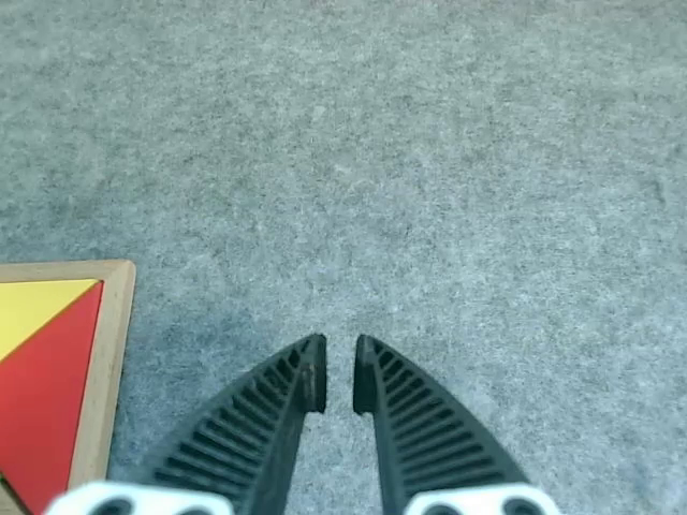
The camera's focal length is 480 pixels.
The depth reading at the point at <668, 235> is 227 mm.
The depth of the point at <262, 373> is 105 mm.
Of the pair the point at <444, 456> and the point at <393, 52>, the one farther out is the point at <393, 52>.
